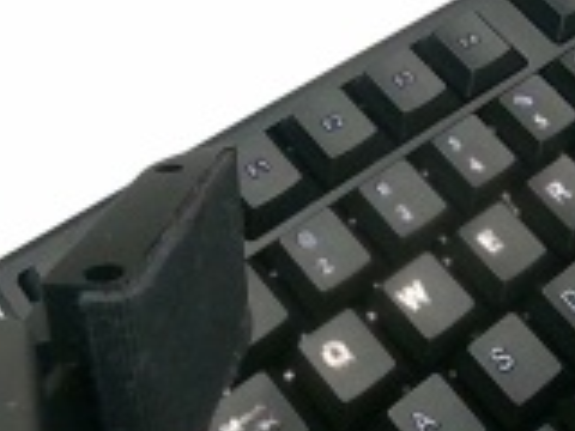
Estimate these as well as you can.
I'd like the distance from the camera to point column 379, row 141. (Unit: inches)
Close to 6.3in.
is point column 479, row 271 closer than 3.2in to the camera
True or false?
false
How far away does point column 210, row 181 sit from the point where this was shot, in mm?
It's about 101mm away.
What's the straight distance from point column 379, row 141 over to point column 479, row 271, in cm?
Roughly 3.5cm in a straight line.
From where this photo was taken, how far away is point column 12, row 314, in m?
Approximately 0.144m.
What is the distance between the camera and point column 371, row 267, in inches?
It's about 5.7in away.
